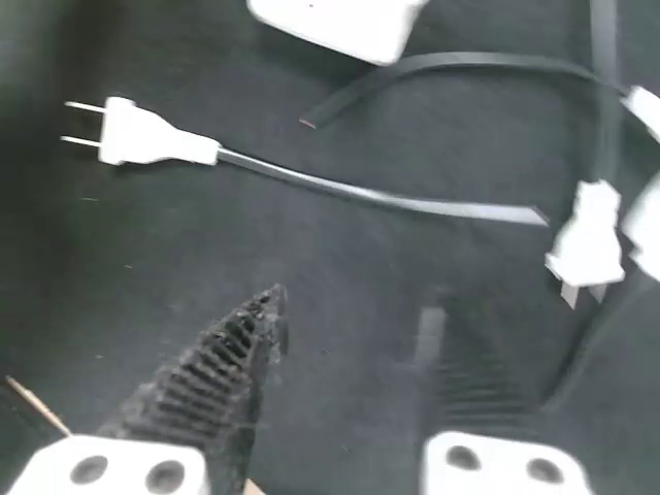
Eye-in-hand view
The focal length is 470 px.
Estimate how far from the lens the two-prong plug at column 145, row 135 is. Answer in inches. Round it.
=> 7
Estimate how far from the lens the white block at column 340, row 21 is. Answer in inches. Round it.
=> 7
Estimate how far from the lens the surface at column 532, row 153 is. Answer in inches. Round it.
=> 7
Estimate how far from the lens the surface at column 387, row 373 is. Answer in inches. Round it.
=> 9
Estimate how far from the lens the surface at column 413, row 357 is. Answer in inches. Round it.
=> 9
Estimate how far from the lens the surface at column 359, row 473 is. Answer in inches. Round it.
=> 9
